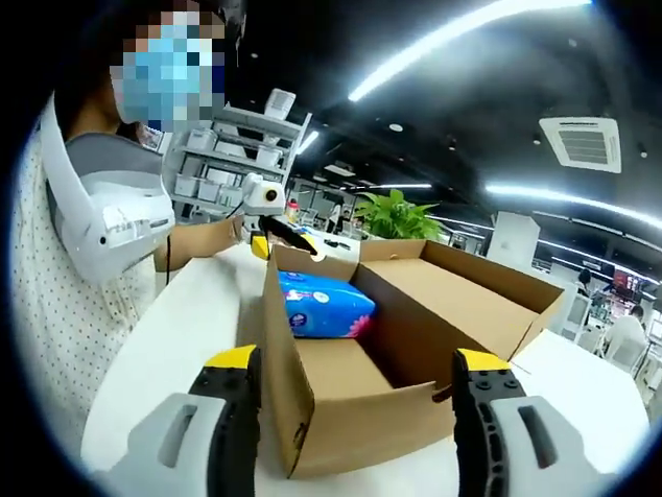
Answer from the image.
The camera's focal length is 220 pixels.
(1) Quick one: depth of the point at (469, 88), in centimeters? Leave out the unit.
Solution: 150.4
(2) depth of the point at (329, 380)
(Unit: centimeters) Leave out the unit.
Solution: 19.4
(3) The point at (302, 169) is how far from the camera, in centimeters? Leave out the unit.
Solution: 551.2
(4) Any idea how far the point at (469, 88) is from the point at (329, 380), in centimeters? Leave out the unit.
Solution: 267.6
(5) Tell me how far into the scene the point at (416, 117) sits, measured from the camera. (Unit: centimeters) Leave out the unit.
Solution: 256.8
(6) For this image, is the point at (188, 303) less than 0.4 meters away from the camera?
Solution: Yes
